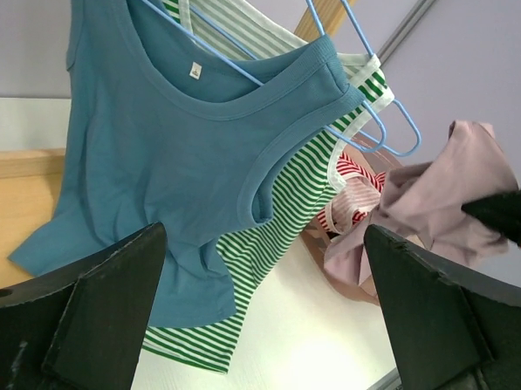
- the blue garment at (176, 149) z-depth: 41.5 cm.
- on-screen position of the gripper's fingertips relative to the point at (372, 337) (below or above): Above.
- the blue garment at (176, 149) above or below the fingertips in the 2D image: Above.
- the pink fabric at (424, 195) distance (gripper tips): 39.7 cm.
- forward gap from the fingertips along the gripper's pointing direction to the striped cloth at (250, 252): 19.5 cm.
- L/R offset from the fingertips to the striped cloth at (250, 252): Left: 3.5 cm.
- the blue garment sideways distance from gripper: Left: 11.6 cm.
